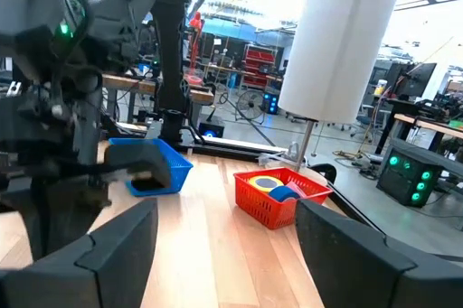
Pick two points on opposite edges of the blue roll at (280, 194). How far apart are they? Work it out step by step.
Real size ≈ 3.9 cm
Opposite edges: (271, 196), (295, 191)
Size in the image = √((295 - 271)² + (196 - 191)²) = 25 px
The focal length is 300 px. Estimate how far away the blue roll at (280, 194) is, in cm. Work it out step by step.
Depth = focal length × real size / size in the image = 300 × 3.9 / 25 = 46.8 cm
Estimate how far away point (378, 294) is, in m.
0.06
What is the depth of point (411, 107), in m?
3.36
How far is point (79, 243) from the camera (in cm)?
7.0
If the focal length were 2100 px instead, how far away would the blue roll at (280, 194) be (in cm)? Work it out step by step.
Depth = focal length × real size / size in the image = 2100 × 3.9 / 25 = 327.6 cm
